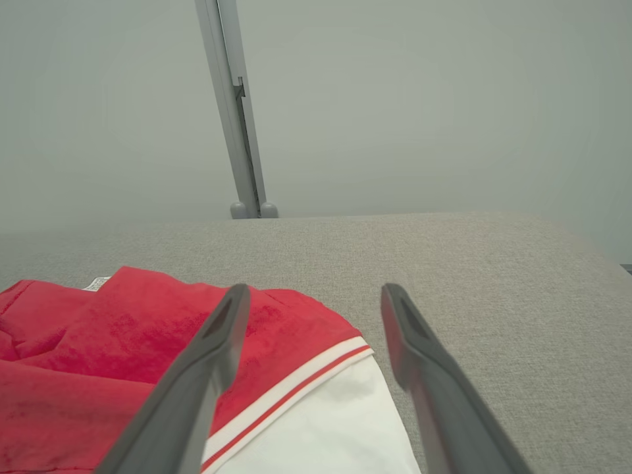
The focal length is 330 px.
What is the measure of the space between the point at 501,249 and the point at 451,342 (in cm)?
17.2

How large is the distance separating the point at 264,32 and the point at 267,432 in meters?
0.644

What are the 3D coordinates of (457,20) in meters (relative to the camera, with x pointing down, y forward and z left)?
(-0.371, 0.580, -0.242)

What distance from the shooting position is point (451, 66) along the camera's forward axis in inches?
24.37

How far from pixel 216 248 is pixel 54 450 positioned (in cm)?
24.9

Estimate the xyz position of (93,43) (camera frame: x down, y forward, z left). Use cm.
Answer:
(-37.1, 62.3, 42.7)

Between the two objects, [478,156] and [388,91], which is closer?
[388,91]

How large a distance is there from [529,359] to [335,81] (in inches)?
22.59

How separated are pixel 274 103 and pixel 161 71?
0.228m

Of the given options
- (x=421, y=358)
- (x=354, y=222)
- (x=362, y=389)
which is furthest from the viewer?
(x=354, y=222)

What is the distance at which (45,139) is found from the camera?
72.5 cm

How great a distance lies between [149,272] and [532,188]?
796 mm

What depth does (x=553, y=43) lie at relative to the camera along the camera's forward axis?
0.586 meters

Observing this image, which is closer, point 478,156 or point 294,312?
point 294,312

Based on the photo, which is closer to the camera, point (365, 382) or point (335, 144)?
point (365, 382)

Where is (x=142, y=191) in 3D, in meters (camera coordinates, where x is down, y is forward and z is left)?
(-0.112, 0.790, 0.425)

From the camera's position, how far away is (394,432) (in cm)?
18.8

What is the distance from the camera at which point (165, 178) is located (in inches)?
30.39

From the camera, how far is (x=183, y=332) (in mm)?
215

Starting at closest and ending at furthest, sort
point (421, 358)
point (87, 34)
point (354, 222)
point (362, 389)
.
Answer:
point (421, 358), point (362, 389), point (354, 222), point (87, 34)

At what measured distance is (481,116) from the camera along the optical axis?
662 millimetres

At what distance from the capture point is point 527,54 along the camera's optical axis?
600mm

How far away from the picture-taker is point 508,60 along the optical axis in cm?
60.6
